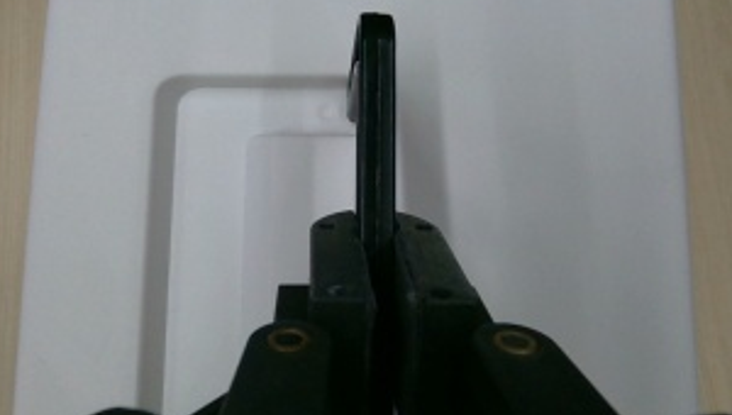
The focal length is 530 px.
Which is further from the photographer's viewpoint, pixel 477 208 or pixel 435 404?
pixel 477 208

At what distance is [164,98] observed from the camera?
0.423 feet

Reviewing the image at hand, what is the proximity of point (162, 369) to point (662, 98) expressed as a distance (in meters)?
0.133

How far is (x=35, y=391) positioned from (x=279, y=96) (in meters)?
0.089

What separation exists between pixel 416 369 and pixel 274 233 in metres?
0.060

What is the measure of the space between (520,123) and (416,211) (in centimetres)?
3.3

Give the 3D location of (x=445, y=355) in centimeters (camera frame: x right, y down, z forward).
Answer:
(1.1, 2.0, 7.4)

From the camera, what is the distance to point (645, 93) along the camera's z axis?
0.131m

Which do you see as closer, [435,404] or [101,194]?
[435,404]

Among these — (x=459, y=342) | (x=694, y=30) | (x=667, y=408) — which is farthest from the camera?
(x=694, y=30)

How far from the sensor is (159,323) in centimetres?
12.0

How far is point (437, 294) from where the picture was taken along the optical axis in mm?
77

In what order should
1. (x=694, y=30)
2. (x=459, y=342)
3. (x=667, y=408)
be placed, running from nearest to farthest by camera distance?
(x=459, y=342), (x=667, y=408), (x=694, y=30)

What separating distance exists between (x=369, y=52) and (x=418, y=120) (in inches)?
1.54

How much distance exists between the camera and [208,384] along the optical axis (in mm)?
118

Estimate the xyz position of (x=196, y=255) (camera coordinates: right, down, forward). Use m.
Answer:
(-0.041, 0.012, 0.125)

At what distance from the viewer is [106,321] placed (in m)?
0.118

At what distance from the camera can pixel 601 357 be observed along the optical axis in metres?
0.120

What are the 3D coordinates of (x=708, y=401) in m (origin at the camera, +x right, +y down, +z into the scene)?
(0.200, 0.114, 0.328)

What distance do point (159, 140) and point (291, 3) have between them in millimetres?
47

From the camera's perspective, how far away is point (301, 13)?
13.1 cm

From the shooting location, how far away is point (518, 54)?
0.431 ft

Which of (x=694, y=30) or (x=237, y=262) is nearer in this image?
(x=237, y=262)
